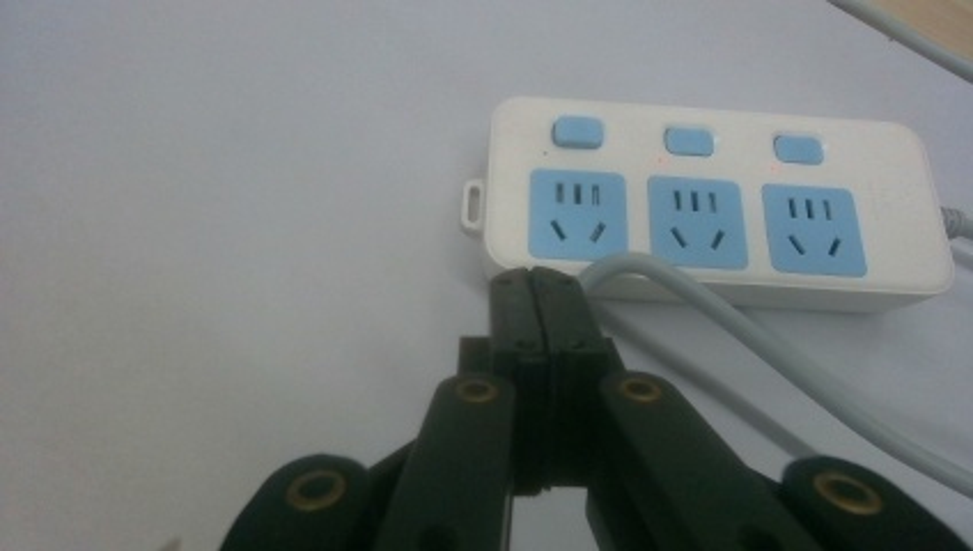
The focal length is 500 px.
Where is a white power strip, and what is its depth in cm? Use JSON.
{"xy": [785, 203], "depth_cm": 17.8}
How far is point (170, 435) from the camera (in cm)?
17.5
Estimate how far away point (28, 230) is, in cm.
19.6
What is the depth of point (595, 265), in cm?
15.9
